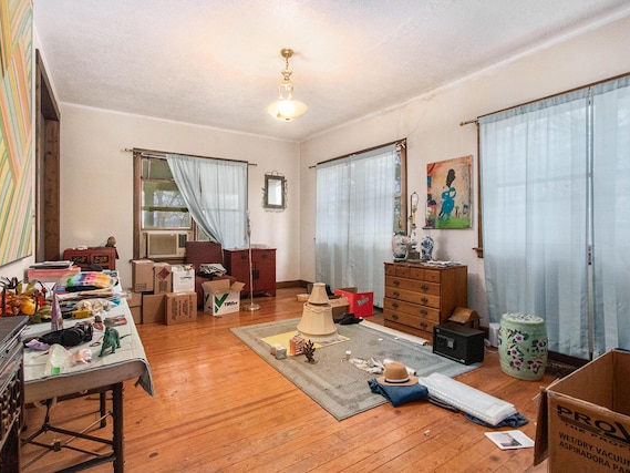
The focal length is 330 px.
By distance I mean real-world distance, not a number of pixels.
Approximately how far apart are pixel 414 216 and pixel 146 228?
3745mm

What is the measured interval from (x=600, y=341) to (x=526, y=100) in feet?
6.88

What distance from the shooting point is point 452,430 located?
1861 mm

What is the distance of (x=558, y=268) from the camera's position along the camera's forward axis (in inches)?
107

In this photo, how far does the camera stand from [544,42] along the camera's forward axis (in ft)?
9.33

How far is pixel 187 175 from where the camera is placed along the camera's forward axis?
493 centimetres

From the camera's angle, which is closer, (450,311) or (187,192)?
(450,311)

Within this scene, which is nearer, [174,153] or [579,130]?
[579,130]

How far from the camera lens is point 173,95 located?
3.96 m

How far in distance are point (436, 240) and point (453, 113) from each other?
1.41m

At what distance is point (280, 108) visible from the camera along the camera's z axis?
297 cm

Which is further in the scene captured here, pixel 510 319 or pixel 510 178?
pixel 510 178

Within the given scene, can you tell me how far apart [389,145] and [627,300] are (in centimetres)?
285

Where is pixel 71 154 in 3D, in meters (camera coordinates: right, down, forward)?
(-3.15, -1.06, 4.24)

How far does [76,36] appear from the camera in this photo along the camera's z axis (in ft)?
8.86

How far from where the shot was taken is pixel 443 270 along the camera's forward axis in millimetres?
3175

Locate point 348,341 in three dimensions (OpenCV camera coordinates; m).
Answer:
(0.32, 1.03, 3.22)

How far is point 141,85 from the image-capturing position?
3.67 meters

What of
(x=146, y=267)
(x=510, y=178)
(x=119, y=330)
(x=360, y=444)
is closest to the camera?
(x=119, y=330)

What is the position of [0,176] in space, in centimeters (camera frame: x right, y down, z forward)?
(-138, -26, 143)

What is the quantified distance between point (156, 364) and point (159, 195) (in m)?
2.99

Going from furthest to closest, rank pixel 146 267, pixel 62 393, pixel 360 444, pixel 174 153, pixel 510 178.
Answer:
pixel 174 153, pixel 146 267, pixel 510 178, pixel 360 444, pixel 62 393

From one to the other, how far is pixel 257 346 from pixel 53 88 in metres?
3.62
